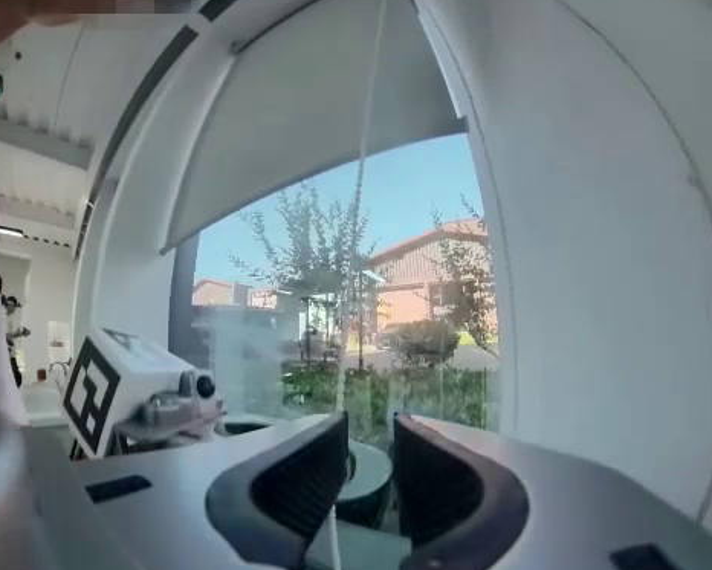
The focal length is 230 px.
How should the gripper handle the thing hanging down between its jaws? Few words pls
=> Grip gently, pull slowly along its length
Tell me the distance between the camera and the spot at pixel [327, 133].
=> Approx. 34.0 cm
Using depth, how far is the white roller blind at [313, 118] from the spot at pixel [327, 133]?
=> Approx. 6.0 cm
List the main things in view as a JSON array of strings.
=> ["roller blind", "hanging beaded cord", "window", "black gripper fingers", "black and white fiducial marker", "trees", "hedge", "building", "white wall"]
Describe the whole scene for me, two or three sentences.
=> A gripper with two curved black fingers faces a window with a pale roller blind partly lowered, and a beaded cord hangs down the middle of the view. Outside it's sunny, with young trees, a green hedge and a building with a reddish roofline under a blue sky. To the left there's a white block with a black and white square marker, and a bright indoor space behind it.
